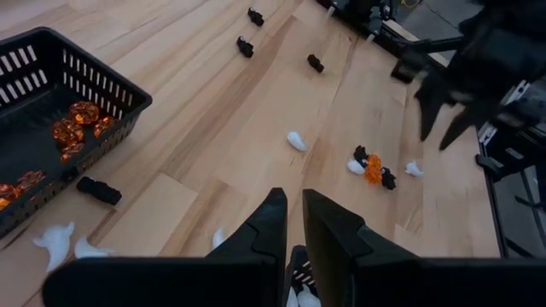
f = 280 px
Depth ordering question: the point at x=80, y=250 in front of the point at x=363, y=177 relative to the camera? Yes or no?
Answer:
Yes.
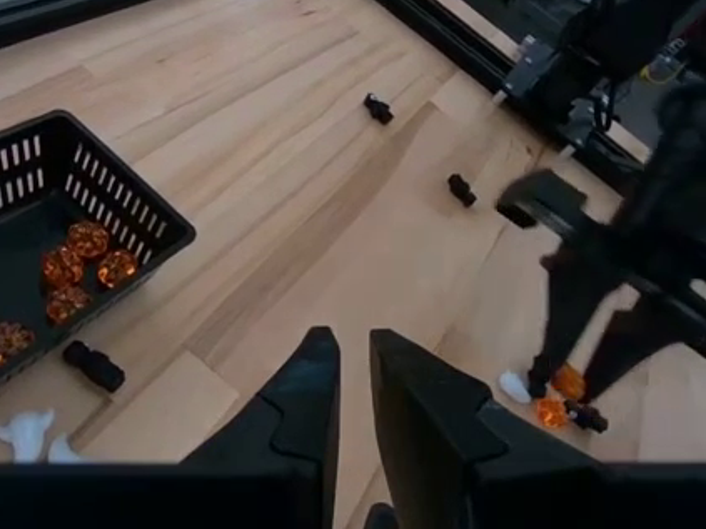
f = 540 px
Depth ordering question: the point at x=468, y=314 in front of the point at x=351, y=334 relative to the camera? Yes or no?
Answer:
No.
